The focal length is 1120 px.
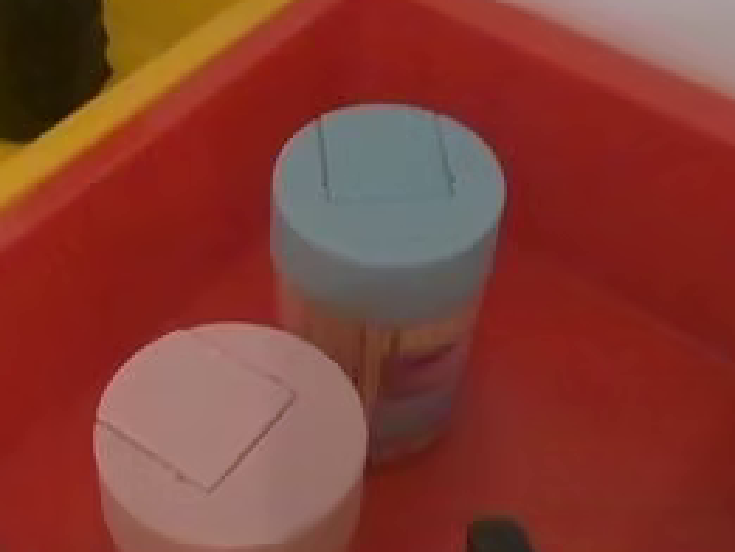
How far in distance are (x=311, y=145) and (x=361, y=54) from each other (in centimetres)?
8.8

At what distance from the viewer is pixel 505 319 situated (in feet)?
1.073

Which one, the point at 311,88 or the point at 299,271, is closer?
the point at 299,271

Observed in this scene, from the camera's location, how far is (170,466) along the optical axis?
193 millimetres

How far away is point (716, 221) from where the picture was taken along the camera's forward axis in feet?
0.975

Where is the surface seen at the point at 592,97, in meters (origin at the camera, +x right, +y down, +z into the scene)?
(0.056, -0.045, 0.299)

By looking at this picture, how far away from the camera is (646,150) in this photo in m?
0.298

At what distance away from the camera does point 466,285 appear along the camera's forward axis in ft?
0.802

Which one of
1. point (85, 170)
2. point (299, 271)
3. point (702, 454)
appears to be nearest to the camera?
point (299, 271)

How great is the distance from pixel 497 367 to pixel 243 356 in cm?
12.1

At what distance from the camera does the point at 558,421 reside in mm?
306

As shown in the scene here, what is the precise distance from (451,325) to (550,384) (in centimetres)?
7.0

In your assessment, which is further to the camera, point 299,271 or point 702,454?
point 702,454

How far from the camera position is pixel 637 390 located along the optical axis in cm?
31.4

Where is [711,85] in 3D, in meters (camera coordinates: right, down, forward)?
(0.089, -0.050, 0.313)

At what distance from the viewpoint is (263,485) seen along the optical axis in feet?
0.632

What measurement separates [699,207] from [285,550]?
0.158 m

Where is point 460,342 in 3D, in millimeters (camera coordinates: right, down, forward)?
(20, 15, 262)

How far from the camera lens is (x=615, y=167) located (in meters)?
0.307

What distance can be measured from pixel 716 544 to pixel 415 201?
0.389ft

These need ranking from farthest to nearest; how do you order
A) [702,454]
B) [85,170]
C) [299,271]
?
[702,454] > [85,170] > [299,271]

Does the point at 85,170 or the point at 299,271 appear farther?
the point at 85,170
